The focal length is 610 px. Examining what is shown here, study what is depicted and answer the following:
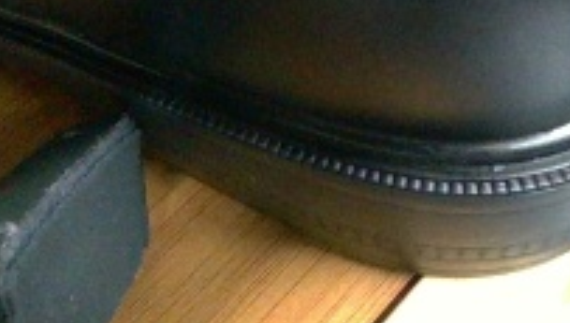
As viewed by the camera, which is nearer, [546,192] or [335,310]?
[546,192]

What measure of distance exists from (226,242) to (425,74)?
0.181ft

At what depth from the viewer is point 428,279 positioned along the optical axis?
0.101 metres

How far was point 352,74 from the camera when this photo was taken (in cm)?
7.2

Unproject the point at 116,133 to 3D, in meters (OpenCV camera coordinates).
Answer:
(-0.024, -0.004, 0.089)

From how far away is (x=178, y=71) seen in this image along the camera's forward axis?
0.260 ft

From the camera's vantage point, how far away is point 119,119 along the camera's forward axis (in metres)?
0.090

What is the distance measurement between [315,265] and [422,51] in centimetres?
5.2

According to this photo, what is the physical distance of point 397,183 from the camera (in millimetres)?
73

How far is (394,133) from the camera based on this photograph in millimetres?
71

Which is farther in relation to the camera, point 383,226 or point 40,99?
point 40,99

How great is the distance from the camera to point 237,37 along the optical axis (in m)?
0.076

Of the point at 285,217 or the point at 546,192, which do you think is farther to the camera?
the point at 285,217

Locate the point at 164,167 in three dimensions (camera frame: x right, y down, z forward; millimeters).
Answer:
(-21, 1, 111)

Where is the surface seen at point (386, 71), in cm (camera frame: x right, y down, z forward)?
(1.2, -1.0, 6.9)

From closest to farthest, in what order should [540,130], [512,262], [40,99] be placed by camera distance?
[540,130] → [512,262] → [40,99]

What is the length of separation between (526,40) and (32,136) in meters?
0.097

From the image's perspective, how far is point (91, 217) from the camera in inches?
3.21

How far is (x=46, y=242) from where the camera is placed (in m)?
0.071

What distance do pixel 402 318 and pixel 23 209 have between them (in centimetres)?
6.0

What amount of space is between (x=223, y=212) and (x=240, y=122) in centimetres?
3.8

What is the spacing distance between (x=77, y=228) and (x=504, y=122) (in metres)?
0.052

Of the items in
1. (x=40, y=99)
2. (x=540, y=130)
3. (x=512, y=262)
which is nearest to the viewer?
(x=540, y=130)
